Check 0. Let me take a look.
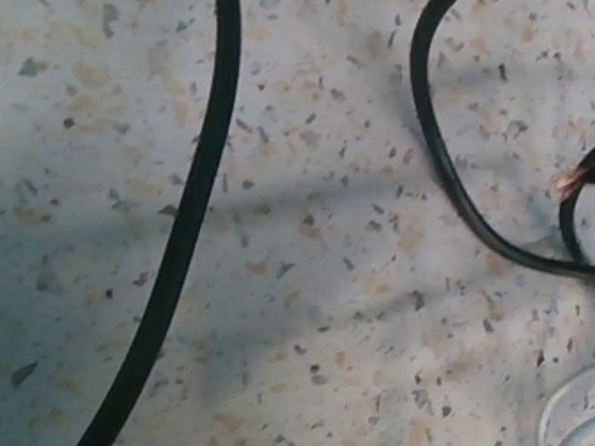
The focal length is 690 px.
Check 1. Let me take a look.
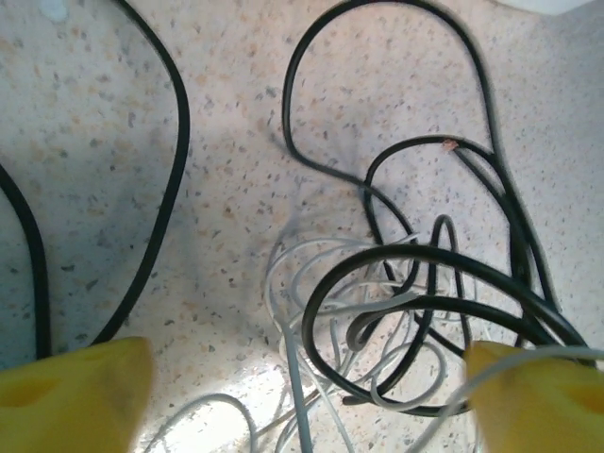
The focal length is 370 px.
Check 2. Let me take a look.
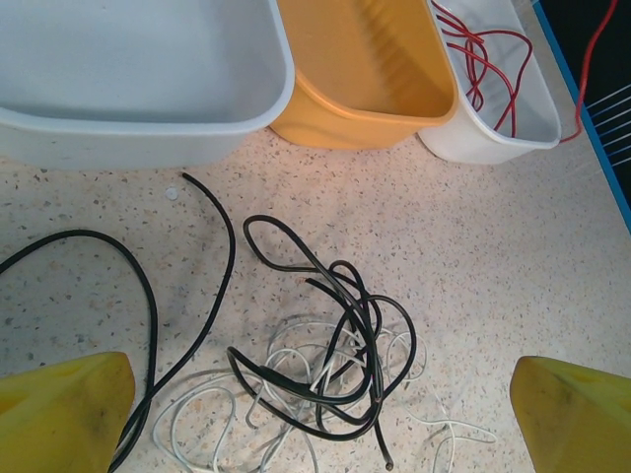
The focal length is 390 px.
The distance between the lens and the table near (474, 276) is 34.5cm.
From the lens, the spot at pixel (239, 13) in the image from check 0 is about 11.3cm away.
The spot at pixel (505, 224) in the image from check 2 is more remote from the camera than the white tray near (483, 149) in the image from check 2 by 5.7cm.
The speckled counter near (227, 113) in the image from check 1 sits 13.4cm from the camera.
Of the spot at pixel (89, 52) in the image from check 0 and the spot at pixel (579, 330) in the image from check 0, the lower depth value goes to the spot at pixel (89, 52) in the image from check 0.
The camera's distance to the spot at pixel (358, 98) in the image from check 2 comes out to 33.3cm.
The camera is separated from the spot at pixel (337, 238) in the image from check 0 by 11.9cm.
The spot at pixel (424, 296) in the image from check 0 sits 12.5cm from the camera.
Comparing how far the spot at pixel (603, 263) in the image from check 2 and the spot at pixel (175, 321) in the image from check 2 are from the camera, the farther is the spot at pixel (603, 263) in the image from check 2.
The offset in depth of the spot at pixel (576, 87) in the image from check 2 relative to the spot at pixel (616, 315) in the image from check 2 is 19.6cm.
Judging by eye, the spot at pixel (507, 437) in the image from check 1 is 7.4cm from the camera.
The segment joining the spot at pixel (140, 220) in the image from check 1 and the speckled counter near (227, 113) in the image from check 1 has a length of 5.0cm.
